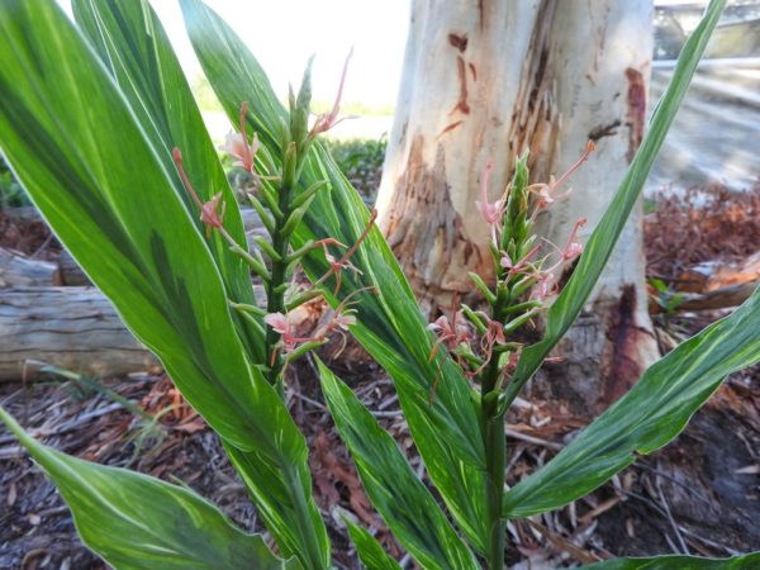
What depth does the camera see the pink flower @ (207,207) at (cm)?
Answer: The distance between the lens and the pink flower @ (207,207) is 55.2 centimeters.
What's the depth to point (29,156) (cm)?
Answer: The camera sees point (29,156) at a depth of 48.7 centimeters.
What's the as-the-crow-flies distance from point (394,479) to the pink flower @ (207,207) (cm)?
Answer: Point (394,479) and the pink flower @ (207,207) are 32.6 centimeters apart.
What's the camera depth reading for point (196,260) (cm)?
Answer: The estimated depth of point (196,260) from the camera is 51.3 centimeters.
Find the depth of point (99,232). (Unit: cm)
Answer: Point (99,232) has a depth from the camera of 50.8 centimeters.
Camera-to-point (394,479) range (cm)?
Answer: Along the camera's viewing axis, point (394,479) is 75.6 centimeters out.
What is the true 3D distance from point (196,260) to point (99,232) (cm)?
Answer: Going straight from point (196,260) to point (99,232) covers 5.9 centimeters.
